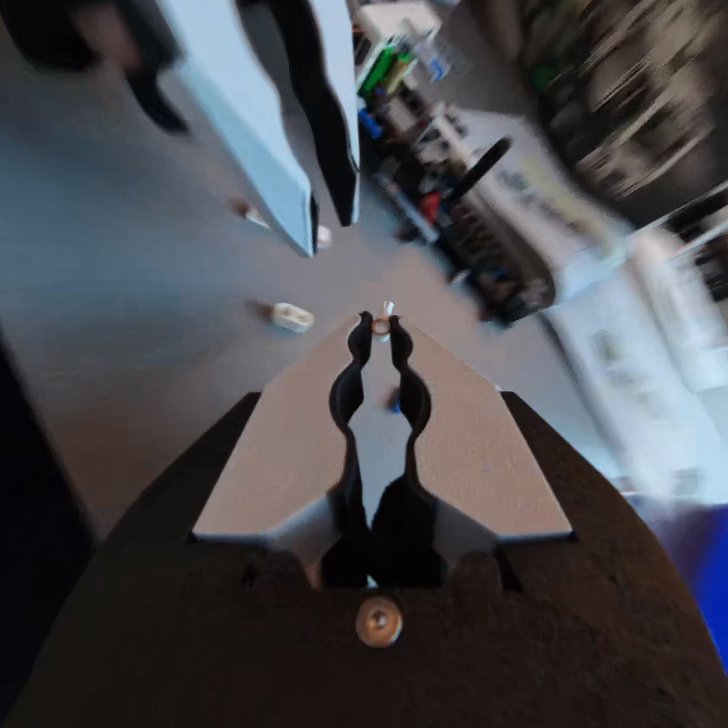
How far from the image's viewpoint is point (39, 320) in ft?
0.420

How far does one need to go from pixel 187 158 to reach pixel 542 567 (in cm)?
20.2

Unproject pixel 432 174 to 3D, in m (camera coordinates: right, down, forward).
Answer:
(0.041, -0.109, 0.215)

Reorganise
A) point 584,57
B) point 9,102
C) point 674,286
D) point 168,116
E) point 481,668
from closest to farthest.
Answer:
point 481,668 → point 168,116 → point 9,102 → point 584,57 → point 674,286

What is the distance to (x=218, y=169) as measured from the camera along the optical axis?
18.2 centimetres

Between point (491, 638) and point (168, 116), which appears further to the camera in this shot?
point (168, 116)

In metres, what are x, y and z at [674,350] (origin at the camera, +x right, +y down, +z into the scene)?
(0.372, -0.015, 0.429)

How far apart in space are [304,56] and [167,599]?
0.494ft

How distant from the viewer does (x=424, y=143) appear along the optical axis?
0.722 feet

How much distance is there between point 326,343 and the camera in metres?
0.116

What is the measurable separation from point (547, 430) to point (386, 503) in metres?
0.101

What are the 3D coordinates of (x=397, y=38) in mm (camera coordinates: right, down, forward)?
(19, -165, 190)

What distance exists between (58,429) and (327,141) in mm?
129

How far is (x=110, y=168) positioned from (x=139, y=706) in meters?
0.178

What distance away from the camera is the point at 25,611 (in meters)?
0.103

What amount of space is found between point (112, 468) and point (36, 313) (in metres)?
0.055

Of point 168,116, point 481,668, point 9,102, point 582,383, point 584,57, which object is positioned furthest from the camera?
point 584,57

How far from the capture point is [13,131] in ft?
0.471

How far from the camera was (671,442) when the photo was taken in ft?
1.118

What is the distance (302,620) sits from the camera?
5.1cm

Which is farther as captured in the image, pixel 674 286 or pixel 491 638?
pixel 674 286

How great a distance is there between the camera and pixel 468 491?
7.0 centimetres

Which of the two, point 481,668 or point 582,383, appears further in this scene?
point 582,383
